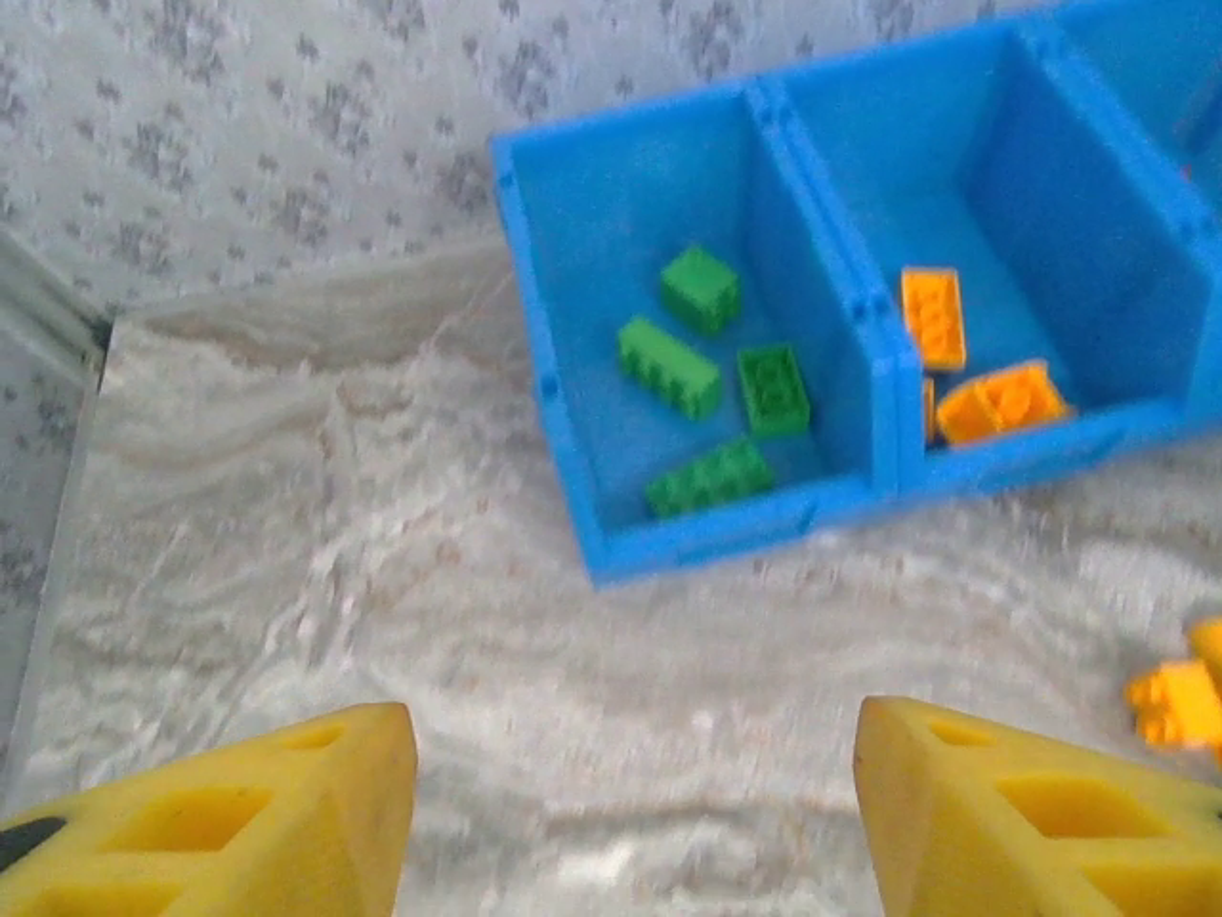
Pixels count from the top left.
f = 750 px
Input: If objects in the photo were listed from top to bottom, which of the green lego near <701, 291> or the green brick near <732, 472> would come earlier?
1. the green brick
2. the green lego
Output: 2. the green lego
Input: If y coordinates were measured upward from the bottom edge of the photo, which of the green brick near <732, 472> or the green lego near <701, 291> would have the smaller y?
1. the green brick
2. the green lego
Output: 1. the green brick
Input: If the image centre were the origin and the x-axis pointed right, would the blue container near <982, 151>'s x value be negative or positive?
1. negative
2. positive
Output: 2. positive
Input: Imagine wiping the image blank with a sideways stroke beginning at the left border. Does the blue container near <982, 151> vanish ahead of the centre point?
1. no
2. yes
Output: 1. no
